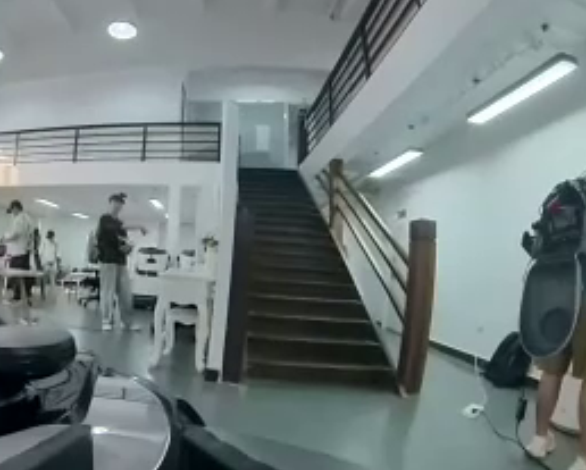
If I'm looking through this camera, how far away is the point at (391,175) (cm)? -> 571.5 cm
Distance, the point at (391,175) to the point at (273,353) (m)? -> 3.884 m
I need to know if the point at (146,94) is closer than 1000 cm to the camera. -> Yes
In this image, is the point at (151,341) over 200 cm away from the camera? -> Yes
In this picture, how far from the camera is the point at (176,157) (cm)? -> 640.5 cm
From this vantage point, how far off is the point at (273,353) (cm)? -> 270.8 cm
